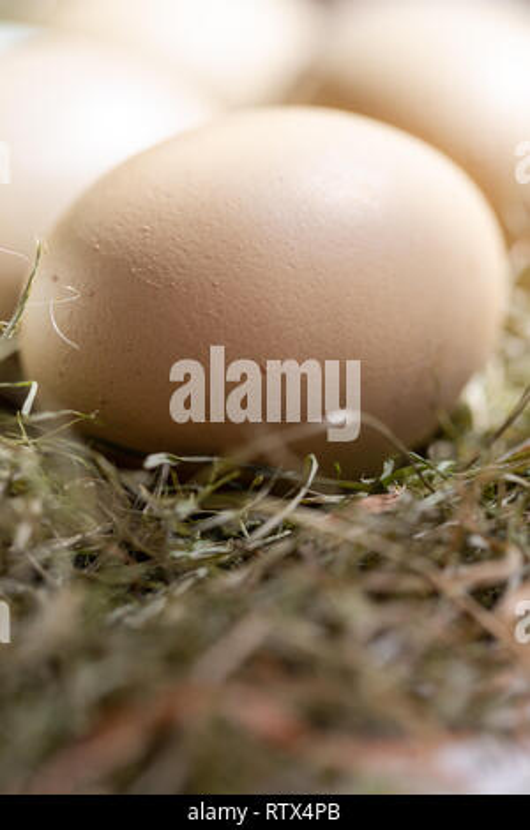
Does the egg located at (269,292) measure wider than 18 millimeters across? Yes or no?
Yes.

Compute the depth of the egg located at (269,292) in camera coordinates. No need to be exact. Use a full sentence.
The estimated depth of the egg located at (269,292) from the camera is 159 millimeters.

